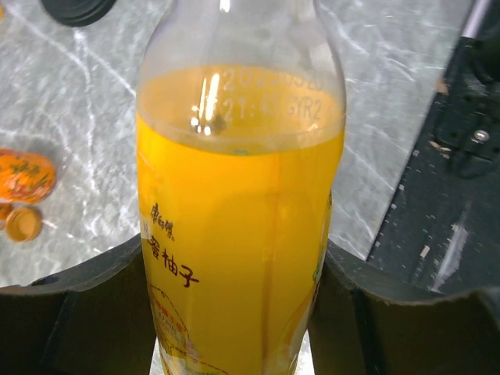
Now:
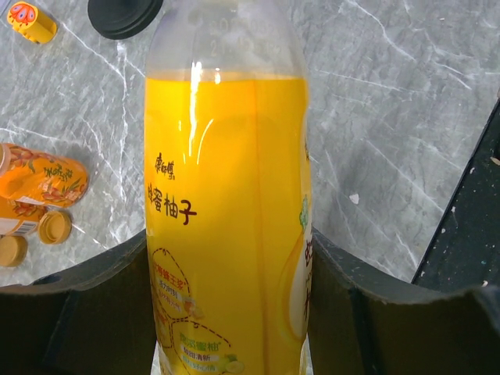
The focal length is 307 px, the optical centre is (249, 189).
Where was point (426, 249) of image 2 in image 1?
[381, 223]
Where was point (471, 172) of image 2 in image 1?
[415, 154]
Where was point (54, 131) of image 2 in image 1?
[11, 125]
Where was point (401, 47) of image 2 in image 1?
[355, 41]
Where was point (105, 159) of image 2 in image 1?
[73, 153]
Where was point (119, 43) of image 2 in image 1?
[76, 31]
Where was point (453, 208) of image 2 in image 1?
[401, 187]
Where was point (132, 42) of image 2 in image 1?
[91, 30]
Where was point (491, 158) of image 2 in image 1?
[430, 141]
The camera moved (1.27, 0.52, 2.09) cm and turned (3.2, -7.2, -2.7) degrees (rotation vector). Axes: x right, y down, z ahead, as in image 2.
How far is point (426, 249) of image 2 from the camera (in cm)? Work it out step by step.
Same point in image 1: (381, 223)
Lens distortion: small
With the camera's turn undone = (381, 223) rotated by (-3.2, 7.2, 2.7) degrees = (429, 251)
Parallax in x = 429 - 426 = 3 px, too small to triangulate
Depth by eye ≈ 26.3 cm
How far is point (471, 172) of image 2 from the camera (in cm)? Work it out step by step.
Same point in image 1: (415, 154)
Lens distortion: small
With the camera's turn undone = (415, 154) rotated by (-3.2, 7.2, 2.7) degrees = (469, 179)
Parallax in y = 179 - 172 = 7 px, too small to triangulate
Depth by eye ≈ 26.4 cm
